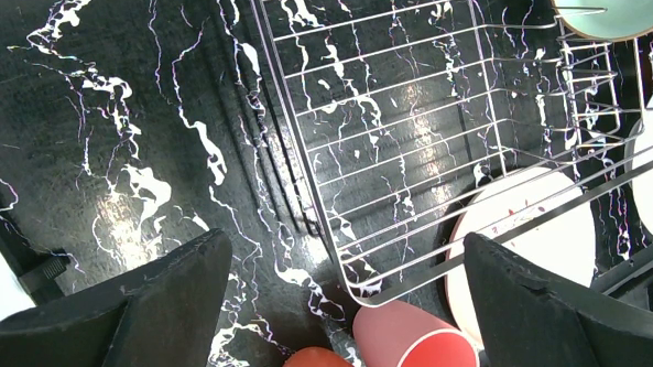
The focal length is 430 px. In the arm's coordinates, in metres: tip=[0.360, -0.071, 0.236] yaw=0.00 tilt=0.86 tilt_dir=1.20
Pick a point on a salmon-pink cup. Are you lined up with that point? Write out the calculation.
Salmon-pink cup: pixel (422, 362)
Where the gripper would land, going straight down: (246, 182)
Gap right in the image ~ 0.142 m
Gap up in the image ~ -0.156 m
Image right, in the arm's axes = (cos(yaw), sin(yaw)) = (cos(0.00), sin(0.00)) = (1.000, 0.000)
Image up, in the arm's axes = (-sin(yaw), cos(yaw)) = (0.000, 1.000)
Move = gap right * image right + gap up * image up = 0.142 * (1.000, 0.000) + (-0.156) * (0.000, 1.000) = (0.142, -0.156) m
Goal = tip + move = (0.360, -0.071) + (0.142, -0.156) = (0.502, -0.227) m
Distance to move = sqrt(0.142**2 + (-0.156)**2) = 0.211 m
Lined up (within 0.02 m)? 0.211 >= 0.02, so no
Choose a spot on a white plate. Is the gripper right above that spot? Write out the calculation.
White plate: pixel (558, 246)
Where the gripper would land, going straight down: (246, 182)
Gap right in the image ~ 0.350 m
Gap up in the image ~ -0.080 m
Image right, in the arm's axes = (cos(yaw), sin(yaw)) = (cos(0.00), sin(0.00)) = (1.000, 0.000)
Image up, in the arm's axes = (-sin(yaw), cos(yaw)) = (0.000, 1.000)
Move = gap right * image right + gap up * image up = 0.350 * (1.000, 0.000) + (-0.080) * (0.000, 1.000) = (0.350, -0.080) m
Goal = tip + move = (0.360, -0.071) + (0.350, -0.080) = (0.710, -0.151) m
Distance to move = sqrt(0.350**2 + (-0.080)**2) = 0.359 m
Lined up (within 0.02 m)? 0.359 >= 0.02, so no
